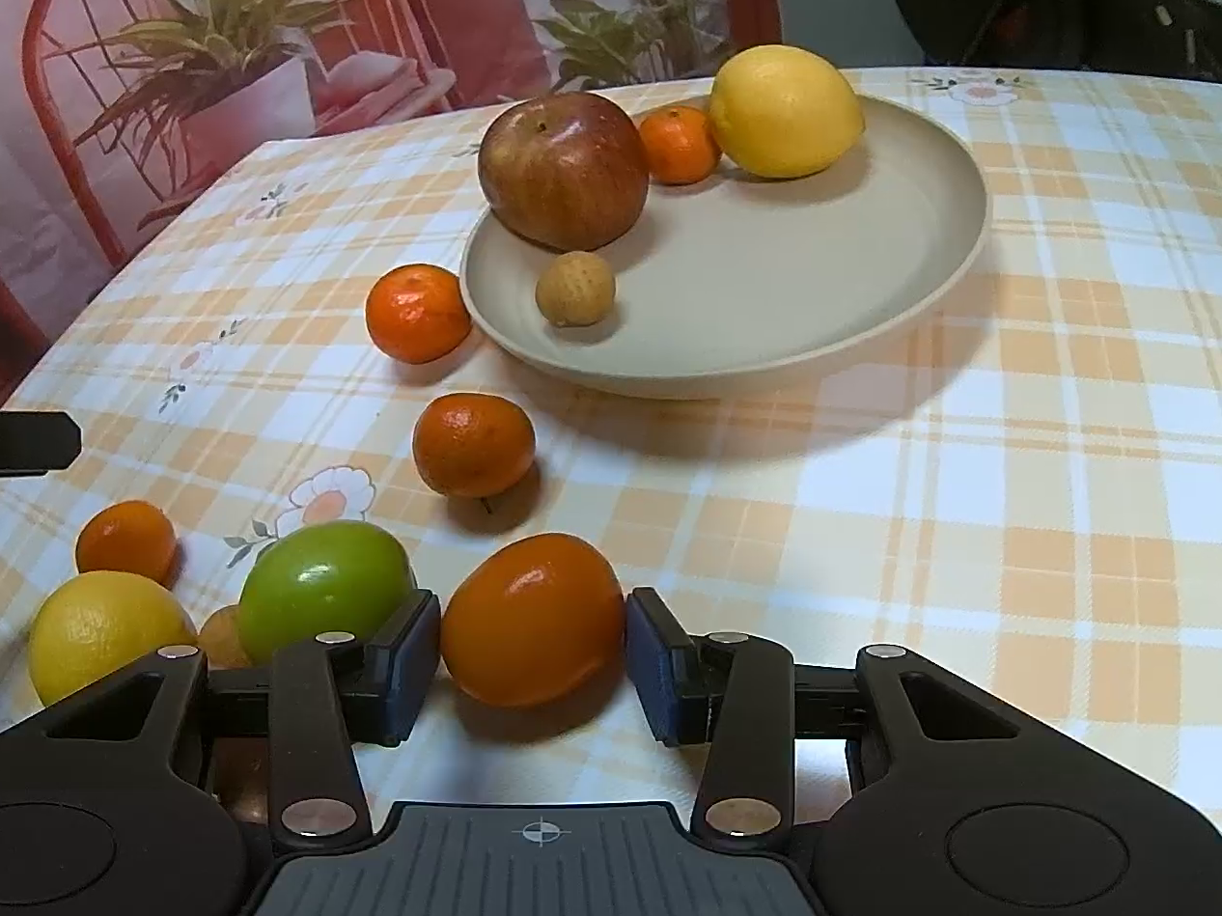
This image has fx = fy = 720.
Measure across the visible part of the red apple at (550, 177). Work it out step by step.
Physical span ≈ 6.3 cm
Endpoints: (484, 195), (644, 153)
Apparent span = sqrt((644 - 484)^2 + (195 - 153)^2) = 165 px
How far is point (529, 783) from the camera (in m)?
0.153
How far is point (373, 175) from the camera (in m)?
0.452
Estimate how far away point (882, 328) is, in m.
0.169
